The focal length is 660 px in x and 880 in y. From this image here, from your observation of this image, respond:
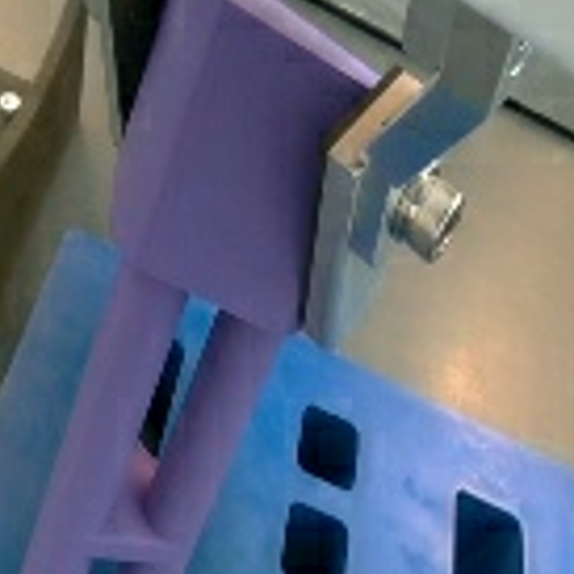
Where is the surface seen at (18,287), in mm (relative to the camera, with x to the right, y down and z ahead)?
(-125, 0, 293)

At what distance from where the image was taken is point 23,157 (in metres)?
0.27

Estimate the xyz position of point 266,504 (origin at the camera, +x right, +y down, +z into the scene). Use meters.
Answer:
(-0.008, 0.058, 0.232)

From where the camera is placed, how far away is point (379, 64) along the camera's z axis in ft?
1.54

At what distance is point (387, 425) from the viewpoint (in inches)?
10.48

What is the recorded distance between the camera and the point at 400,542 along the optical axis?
24.4 cm

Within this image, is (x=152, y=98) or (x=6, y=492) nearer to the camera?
(x=152, y=98)

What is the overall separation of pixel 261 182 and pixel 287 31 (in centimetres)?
2.1

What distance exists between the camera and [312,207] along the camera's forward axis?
0.428 feet

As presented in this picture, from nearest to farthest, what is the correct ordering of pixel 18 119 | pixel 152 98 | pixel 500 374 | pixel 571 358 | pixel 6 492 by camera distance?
pixel 152 98, pixel 6 492, pixel 18 119, pixel 500 374, pixel 571 358

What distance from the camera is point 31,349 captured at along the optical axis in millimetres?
228

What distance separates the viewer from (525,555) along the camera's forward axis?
0.26 m

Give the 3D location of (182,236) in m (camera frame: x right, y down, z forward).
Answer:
(-0.021, -0.007, 0.129)

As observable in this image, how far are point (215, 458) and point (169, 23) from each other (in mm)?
77

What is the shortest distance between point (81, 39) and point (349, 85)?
0.751 feet

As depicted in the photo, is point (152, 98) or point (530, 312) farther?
point (530, 312)

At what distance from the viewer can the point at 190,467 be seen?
158 millimetres

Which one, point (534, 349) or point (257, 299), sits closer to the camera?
point (257, 299)

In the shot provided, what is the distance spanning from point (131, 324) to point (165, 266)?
0.01m

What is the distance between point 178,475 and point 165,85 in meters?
0.07

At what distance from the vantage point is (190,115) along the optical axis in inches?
4.77

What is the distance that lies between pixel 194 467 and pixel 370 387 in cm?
12.7

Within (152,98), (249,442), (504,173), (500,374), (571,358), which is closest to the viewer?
(152,98)
